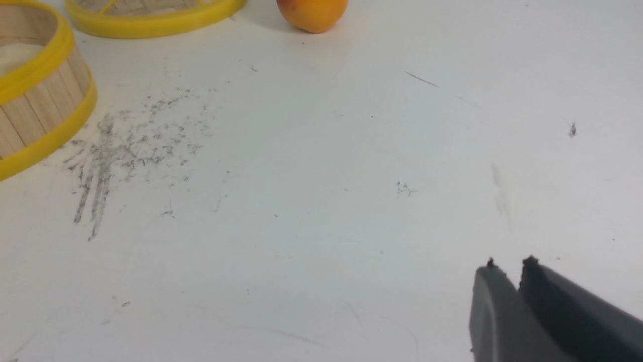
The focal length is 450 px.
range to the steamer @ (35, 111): 32.9cm
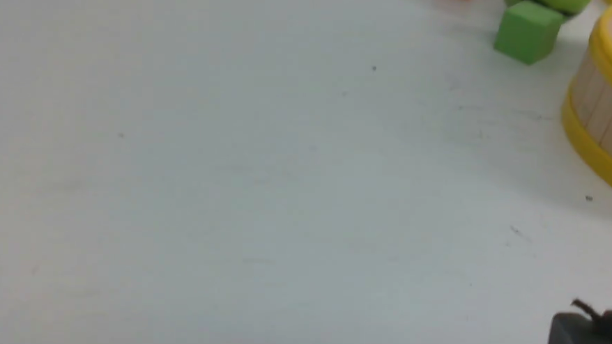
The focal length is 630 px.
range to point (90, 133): 35.4cm
